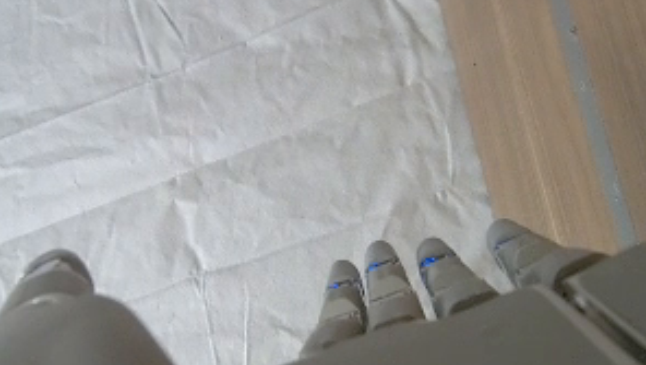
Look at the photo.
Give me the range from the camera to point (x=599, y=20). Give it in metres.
~0.242 metres
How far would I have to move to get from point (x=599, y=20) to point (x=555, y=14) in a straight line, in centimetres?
~4.5 centimetres
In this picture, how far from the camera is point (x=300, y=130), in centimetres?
~56.1 centimetres
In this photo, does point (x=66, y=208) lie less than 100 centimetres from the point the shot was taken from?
yes
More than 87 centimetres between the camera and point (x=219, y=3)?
no
